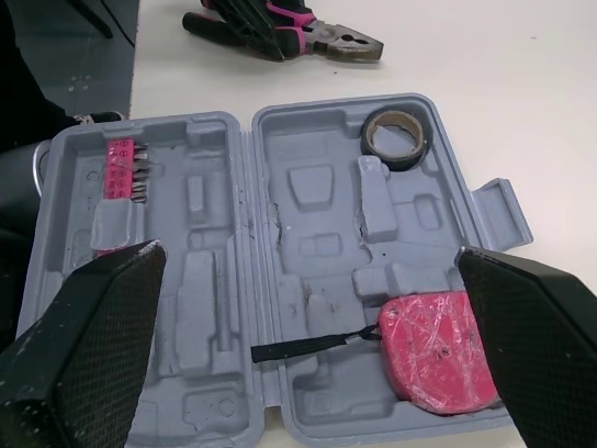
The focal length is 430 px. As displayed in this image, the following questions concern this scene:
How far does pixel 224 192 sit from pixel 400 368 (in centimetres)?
13.8

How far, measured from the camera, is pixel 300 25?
1.060 ft

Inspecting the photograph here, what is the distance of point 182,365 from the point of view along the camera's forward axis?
0.205 metres

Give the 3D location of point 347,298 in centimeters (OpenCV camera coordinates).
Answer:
(2.6, 4.0, 23.1)

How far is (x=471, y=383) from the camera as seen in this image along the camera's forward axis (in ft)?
0.646

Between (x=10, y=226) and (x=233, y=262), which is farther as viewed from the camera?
(x=10, y=226)

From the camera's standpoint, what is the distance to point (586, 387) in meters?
0.062

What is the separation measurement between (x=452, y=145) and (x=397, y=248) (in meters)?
0.094

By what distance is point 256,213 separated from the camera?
0.791 feet

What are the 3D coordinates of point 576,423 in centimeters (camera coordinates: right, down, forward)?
(4.1, 2.9, 6.4)

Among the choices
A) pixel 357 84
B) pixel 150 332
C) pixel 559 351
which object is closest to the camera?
pixel 559 351

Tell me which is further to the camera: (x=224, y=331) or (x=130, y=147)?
(x=130, y=147)

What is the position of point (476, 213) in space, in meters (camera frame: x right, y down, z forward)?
(0.099, -0.006, 0.242)

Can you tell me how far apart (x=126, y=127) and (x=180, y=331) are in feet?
0.441

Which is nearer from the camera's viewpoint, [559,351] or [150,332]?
[559,351]

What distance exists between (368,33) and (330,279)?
21.2 cm

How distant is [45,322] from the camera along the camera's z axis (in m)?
0.060

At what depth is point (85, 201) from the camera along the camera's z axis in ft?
0.834

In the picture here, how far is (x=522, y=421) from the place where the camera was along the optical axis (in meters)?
0.077

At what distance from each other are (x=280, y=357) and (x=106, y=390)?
0.141 metres

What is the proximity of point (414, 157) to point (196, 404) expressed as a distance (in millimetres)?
184

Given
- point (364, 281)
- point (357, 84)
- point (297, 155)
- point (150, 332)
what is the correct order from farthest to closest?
point (357, 84), point (297, 155), point (364, 281), point (150, 332)

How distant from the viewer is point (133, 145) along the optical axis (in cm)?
26.4
